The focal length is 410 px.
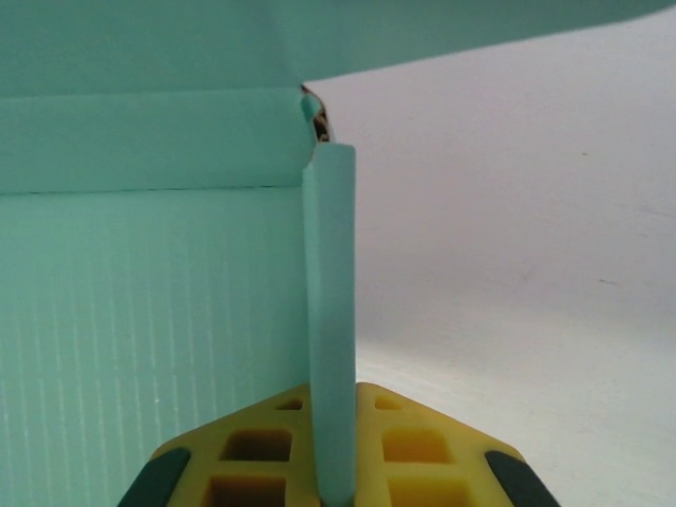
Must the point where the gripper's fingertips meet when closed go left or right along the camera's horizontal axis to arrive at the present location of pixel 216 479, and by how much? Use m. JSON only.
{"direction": "left", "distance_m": 0.019}

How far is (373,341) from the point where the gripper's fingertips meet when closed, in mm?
88

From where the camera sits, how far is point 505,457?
6.2 cm

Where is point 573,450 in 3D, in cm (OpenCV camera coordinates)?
(9.2, 7.8, 16.1)

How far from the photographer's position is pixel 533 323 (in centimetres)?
16.7

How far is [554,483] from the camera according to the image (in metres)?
0.161

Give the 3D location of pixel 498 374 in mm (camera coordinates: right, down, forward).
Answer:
(65, 50, 169)

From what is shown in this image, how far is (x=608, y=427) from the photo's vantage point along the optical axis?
0.159 m

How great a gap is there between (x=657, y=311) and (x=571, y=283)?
0.032 meters

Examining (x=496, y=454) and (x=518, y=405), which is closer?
(x=496, y=454)

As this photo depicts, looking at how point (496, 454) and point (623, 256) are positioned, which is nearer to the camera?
point (496, 454)

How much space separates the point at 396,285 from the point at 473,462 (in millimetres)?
121

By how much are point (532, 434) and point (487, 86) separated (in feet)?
0.481

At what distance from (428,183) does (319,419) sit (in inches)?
5.58

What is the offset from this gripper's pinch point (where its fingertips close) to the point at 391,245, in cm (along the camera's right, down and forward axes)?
(2.1, -3.9, 8.8)

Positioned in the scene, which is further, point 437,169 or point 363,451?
point 437,169

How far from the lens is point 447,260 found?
0.176 meters

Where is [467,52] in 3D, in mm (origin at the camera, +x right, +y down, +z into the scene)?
(56, -89, 181)

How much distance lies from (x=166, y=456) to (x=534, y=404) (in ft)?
0.491

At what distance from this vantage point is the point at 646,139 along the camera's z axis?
163mm

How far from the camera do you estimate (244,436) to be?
70mm

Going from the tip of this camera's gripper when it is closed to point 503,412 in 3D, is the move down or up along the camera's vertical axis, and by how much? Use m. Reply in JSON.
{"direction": "down", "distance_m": 0.030}

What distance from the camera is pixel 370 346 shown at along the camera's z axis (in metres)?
0.181

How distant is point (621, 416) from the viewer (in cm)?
15.8

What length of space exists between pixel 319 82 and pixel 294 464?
17.5 cm
